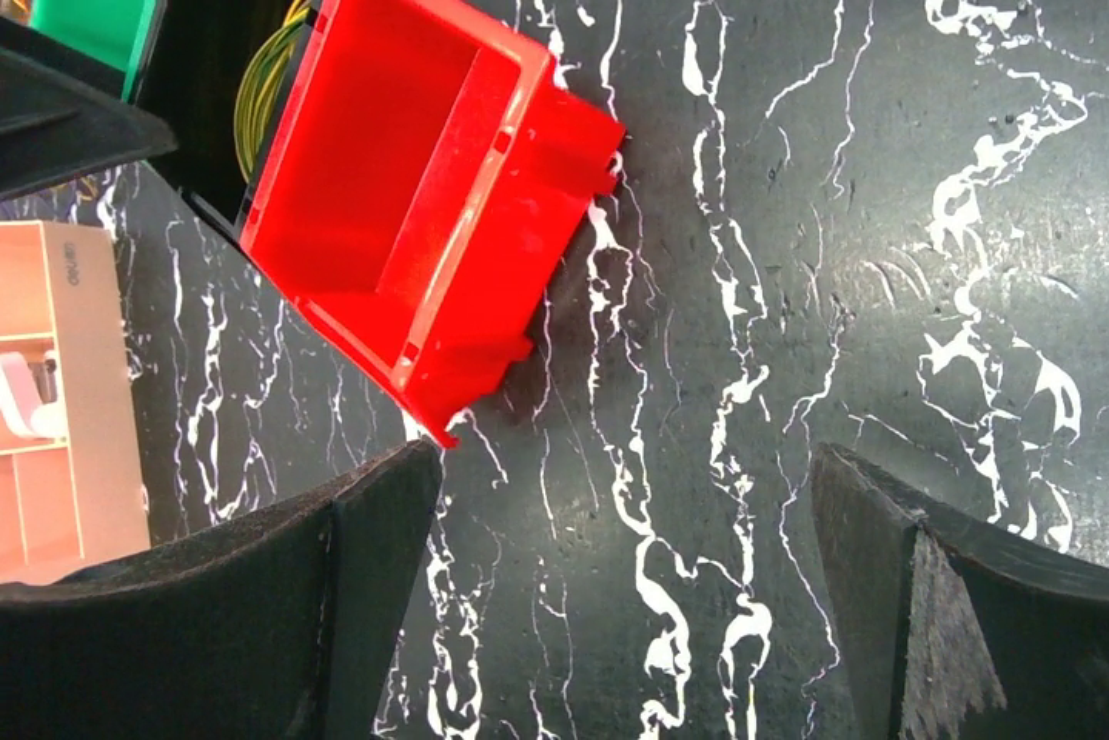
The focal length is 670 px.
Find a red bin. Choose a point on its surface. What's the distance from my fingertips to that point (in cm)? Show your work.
Where the fingertips would meet: at (618, 456), depth ≈ 14.9 cm
Red bin: at (438, 168), depth ≈ 34.3 cm
Ahead = object depth - fingertip depth = 34.3 - 14.9 = 19.4 cm
Right of the fingertips ≈ -10.3 cm
Down from the fingertips ≈ -12.5 cm
Distance = √(ahead² + right² + down²) = √(19.4² + (-10.3)² + (-12.5)²) = 25.3 cm
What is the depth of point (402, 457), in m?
0.130
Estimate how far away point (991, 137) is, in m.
0.236
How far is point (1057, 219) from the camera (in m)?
0.228
